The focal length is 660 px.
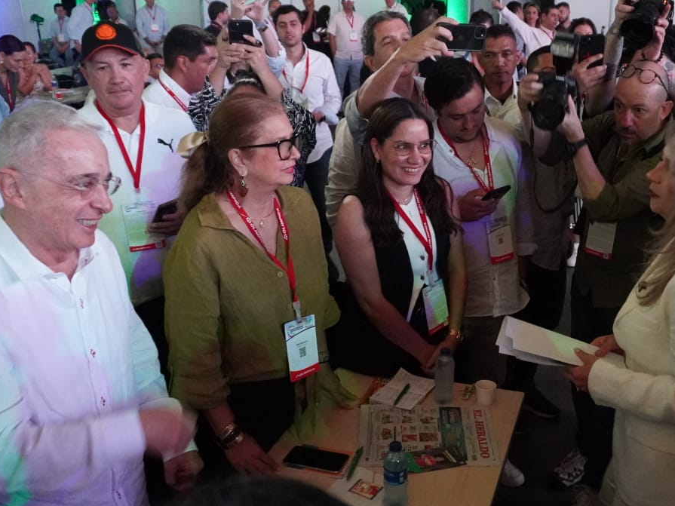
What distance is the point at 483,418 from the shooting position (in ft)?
6.99

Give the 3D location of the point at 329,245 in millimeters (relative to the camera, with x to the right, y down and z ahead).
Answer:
(-42, -53, 4684)

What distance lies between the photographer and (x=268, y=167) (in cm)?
211

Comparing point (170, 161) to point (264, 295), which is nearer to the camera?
point (264, 295)

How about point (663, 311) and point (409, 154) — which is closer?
point (663, 311)

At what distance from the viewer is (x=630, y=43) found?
2811 mm

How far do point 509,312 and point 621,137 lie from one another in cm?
90

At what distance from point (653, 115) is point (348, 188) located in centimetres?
136

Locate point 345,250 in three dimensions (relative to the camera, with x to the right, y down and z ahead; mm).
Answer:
(33, -9, 2461)

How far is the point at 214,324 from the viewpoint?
201 cm

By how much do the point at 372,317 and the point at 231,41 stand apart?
197 centimetres

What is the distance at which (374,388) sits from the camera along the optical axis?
2.39m

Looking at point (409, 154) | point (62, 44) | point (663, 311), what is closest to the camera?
point (663, 311)

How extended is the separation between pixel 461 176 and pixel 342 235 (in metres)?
0.71

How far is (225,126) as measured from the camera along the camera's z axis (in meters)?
2.15

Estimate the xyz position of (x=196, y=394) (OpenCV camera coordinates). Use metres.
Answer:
(-0.40, 0.41, 2.00)

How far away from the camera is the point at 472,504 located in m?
1.76

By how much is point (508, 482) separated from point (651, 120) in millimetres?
1707

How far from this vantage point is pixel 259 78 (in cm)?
384

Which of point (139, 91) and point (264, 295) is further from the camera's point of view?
point (139, 91)

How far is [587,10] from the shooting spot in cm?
1060

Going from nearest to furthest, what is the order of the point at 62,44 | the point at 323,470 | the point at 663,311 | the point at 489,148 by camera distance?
the point at 663,311 < the point at 323,470 < the point at 489,148 < the point at 62,44

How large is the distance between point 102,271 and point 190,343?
37 cm
